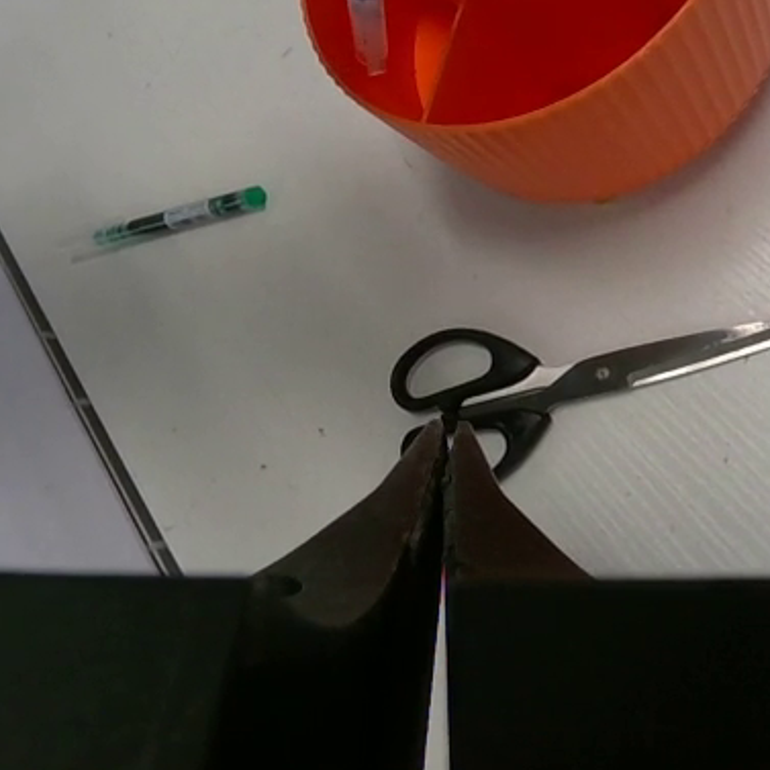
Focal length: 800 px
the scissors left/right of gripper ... right
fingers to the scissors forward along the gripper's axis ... 9.5 centimetres
